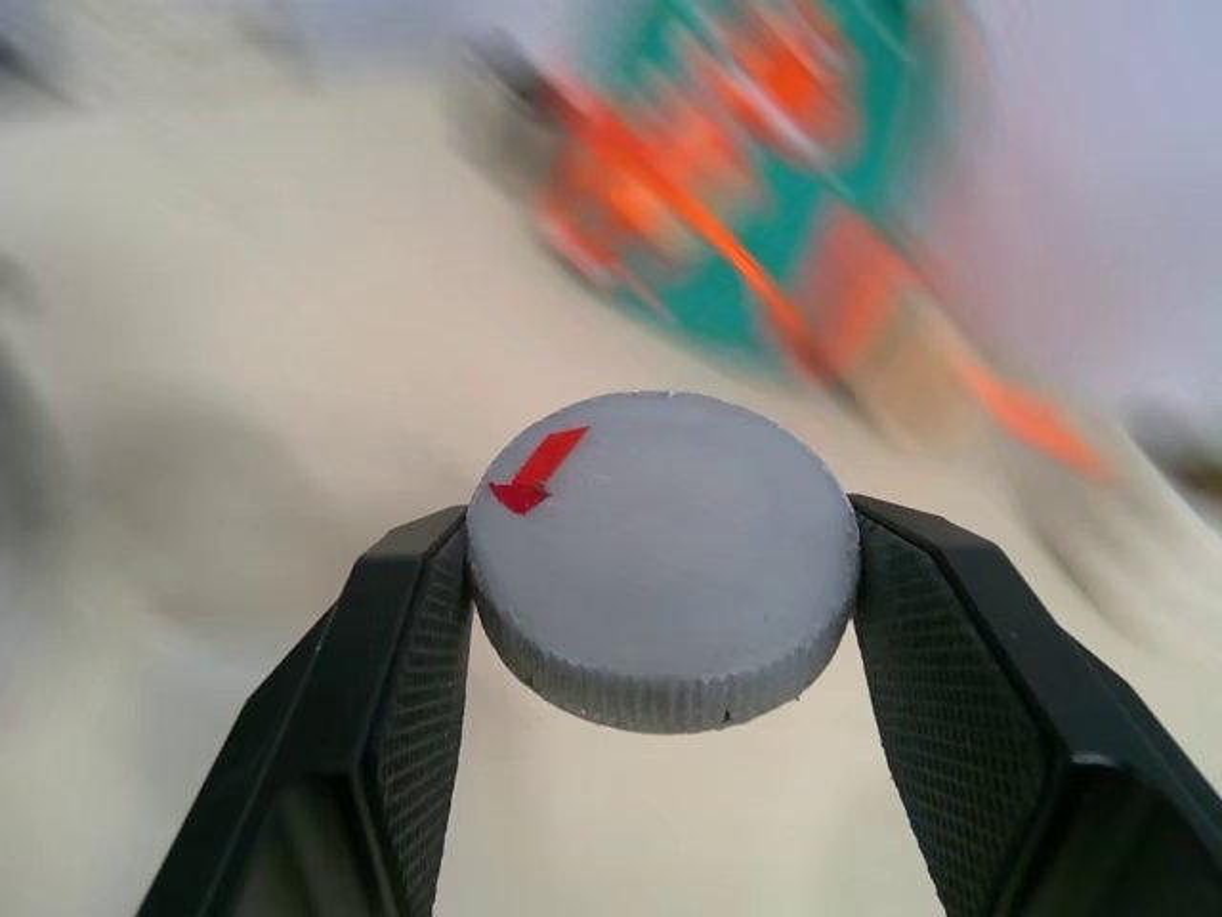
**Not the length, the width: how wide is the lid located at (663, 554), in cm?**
4.7 cm

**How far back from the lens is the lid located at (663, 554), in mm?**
89 mm

